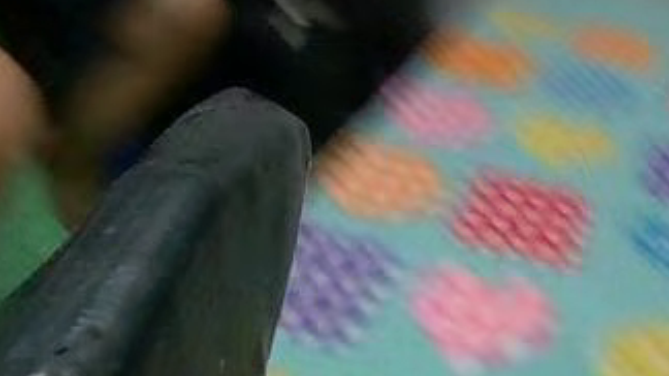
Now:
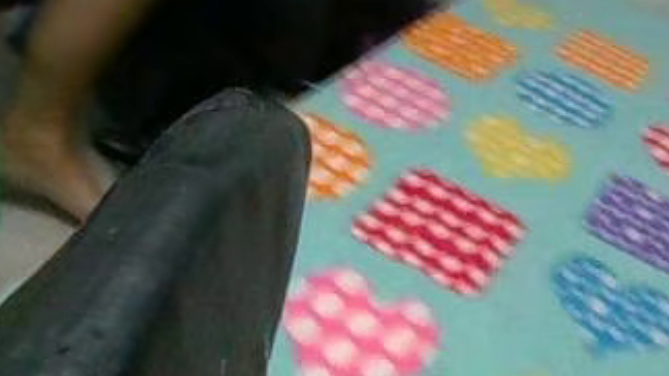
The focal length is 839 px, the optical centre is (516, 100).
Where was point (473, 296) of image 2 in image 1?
[572, 271]
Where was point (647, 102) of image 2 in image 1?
[665, 79]
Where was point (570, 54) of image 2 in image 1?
[585, 52]
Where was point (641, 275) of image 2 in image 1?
out of view
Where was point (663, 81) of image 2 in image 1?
out of view
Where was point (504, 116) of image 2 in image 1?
[545, 117]
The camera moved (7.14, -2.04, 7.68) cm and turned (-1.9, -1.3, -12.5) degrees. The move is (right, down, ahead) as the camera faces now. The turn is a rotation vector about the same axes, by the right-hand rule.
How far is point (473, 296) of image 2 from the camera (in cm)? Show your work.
Match in image 1: (572, 271)
Lens distortion: small
Without the rotation = (572, 271) rotated by (1.9, 1.3, 12.5) degrees = (555, 253)
Parallax in x = 555 - 473 = 82 px
Pixels from centre = 555 - 516 = 39 px
Depth = (focal length × move right - pixels from centre × move ahead) / parallax = (839 × 7.14 - 39 × 7.68) / 82 = (5990.46 - 299.52) / 82 = 5690.94 / 82 = 69.4 cm
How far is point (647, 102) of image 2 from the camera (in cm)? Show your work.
Match in image 1: (665, 79)
Lens distortion: small
Without the rotation = (665, 79) rotated by (1.9, 1.3, 12.5) degrees = (689, 86)
Parallax in x = 689 - 647 = 42 px
Pixels from centre = 689 - 516 = 173 px
Depth = (focal length × move right - pixels from centre × move ahead) / parallax = (839 × 7.14 - 173 × 7.68) / 42 = (5990.46 - 1328.64) / 42 = 4661.82 / 42 = 111.0 cm
